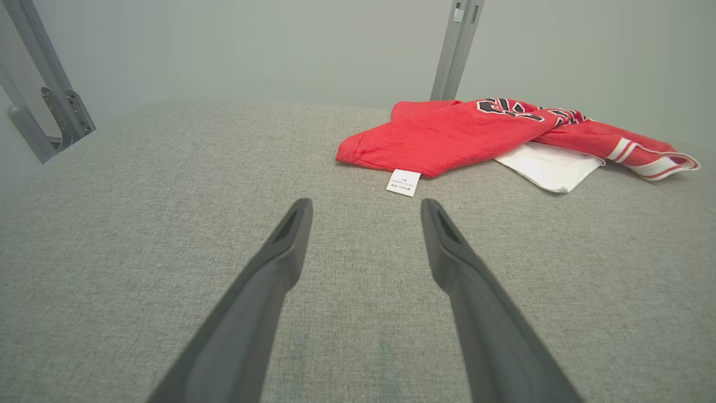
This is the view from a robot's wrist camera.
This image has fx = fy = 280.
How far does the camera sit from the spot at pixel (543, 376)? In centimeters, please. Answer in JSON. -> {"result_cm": 5.2}
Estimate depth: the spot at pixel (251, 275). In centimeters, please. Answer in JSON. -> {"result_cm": 7.2}
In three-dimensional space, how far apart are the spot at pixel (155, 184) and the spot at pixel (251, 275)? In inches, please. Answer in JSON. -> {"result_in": 9.2}
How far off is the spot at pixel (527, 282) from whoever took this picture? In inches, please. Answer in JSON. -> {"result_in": 7.5}
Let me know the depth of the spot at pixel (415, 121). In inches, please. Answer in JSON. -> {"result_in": 13.0}
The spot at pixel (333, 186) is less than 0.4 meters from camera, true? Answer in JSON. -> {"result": true}
